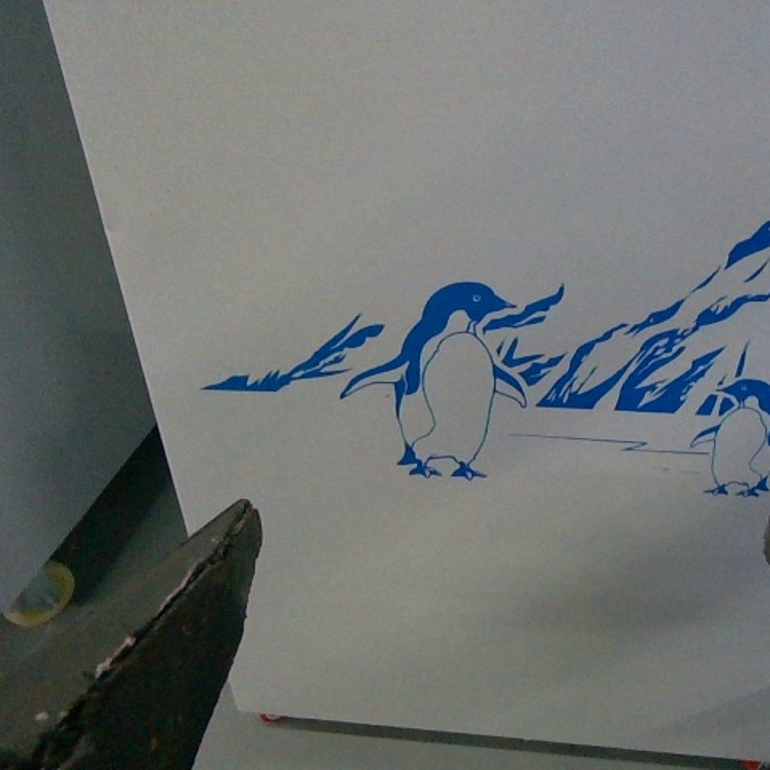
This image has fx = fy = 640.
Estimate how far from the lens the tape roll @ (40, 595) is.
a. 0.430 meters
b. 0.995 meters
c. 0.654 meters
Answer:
c.
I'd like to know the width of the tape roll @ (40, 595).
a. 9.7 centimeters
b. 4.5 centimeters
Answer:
b.
